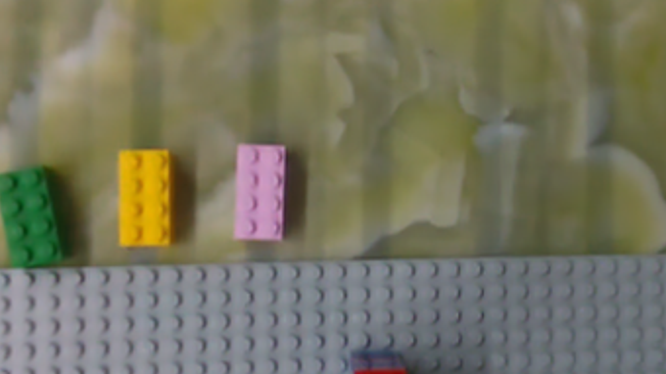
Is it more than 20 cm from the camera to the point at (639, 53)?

yes

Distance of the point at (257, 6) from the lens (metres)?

around 0.310 m

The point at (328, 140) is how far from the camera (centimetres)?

around 30.7 cm

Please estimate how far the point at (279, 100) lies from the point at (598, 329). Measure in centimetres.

around 13.7 cm

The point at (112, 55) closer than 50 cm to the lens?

yes

